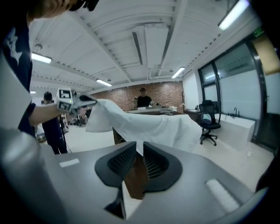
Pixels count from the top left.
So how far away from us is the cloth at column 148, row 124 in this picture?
255mm
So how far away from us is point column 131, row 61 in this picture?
2258mm
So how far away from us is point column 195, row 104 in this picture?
2792mm
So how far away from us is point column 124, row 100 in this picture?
4310mm
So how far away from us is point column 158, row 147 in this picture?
82mm
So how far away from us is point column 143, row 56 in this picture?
1688mm
